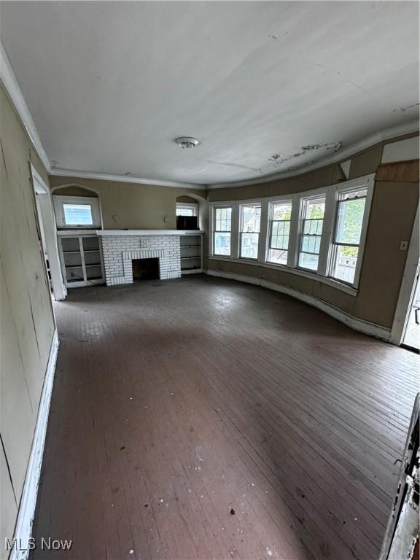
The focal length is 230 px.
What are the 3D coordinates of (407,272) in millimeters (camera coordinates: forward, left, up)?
(2932, -2536, 98)

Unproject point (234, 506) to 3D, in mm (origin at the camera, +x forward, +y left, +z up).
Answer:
(1310, -140, -1300)

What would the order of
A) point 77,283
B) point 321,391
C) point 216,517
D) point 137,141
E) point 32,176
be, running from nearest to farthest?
point 216,517, point 321,391, point 32,176, point 137,141, point 77,283

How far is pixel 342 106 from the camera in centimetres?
238

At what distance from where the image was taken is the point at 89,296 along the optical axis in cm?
524

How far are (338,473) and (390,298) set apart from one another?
2510 millimetres

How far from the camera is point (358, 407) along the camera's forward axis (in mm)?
2045

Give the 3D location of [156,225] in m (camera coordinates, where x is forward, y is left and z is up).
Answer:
(6.67, 1.57, 1.59)

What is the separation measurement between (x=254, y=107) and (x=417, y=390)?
332 cm

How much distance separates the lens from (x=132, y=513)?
4.19 feet

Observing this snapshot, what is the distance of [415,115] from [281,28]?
7.10 ft

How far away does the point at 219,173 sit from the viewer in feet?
17.7

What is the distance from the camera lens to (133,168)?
16.6 ft

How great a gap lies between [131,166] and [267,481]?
544cm

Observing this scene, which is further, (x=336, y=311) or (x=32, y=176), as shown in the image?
(x=336, y=311)

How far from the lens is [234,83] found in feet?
6.61

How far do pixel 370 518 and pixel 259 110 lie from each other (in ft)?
11.2

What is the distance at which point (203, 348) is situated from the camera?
3.03 metres

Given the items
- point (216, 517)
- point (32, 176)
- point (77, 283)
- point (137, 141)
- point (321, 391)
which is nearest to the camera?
point (216, 517)

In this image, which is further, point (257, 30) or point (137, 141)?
point (137, 141)

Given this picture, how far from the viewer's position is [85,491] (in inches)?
54.5

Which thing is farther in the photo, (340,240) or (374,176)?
(340,240)

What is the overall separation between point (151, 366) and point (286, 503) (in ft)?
5.77
